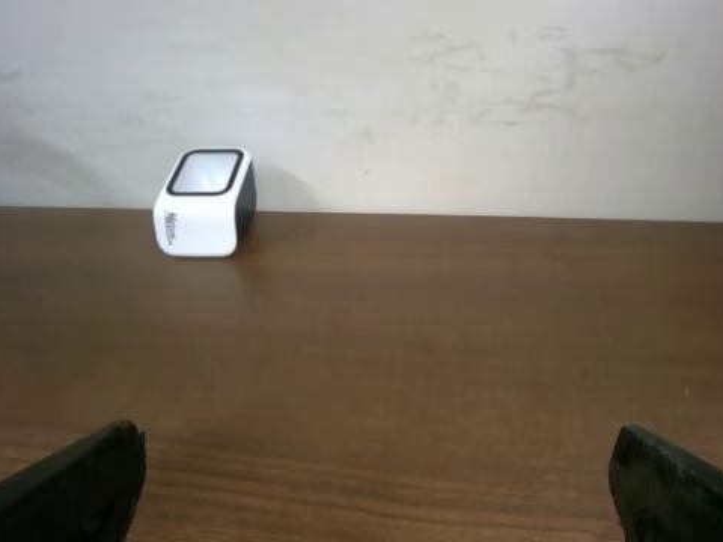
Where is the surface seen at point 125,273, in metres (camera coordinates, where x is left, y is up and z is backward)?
(0.247, -0.002, -0.518)

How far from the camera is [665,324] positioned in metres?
0.404

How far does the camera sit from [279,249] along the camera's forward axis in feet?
1.820

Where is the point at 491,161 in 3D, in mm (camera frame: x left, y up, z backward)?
(-157, 131, -581)

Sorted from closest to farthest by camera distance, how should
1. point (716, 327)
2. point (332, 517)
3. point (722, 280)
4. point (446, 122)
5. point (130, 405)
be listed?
point (332, 517)
point (130, 405)
point (716, 327)
point (722, 280)
point (446, 122)

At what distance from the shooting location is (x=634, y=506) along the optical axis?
3.35 inches

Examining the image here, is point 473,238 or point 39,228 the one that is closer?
point 473,238

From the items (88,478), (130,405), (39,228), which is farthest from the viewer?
(39,228)

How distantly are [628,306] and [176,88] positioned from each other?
0.550 meters

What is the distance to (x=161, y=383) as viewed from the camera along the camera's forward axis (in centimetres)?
36.6

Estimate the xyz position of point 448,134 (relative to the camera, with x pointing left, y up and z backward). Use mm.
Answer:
(-103, 161, -573)

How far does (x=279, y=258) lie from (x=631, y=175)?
422 mm

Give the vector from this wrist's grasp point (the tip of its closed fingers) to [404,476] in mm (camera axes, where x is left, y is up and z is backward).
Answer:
(-23, -86, -190)

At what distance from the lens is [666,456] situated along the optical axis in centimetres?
7.6

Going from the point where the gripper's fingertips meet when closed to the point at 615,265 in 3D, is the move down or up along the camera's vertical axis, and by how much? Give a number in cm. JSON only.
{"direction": "up", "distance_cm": 4.0}

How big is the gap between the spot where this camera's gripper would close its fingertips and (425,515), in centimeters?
19.7

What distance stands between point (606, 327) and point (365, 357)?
20.4 centimetres

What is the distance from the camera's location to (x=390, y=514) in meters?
0.265

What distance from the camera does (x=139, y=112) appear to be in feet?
2.012

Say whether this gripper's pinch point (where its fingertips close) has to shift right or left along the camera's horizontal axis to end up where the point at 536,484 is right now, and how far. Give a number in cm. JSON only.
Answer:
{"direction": "right", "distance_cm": 9.8}

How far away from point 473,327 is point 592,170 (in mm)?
292

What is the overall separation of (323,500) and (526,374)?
174 mm

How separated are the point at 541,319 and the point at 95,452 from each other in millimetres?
389

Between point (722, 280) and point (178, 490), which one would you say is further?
point (722, 280)

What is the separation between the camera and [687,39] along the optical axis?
48.6 centimetres

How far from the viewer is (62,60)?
59.5cm

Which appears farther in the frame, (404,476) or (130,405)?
(130,405)
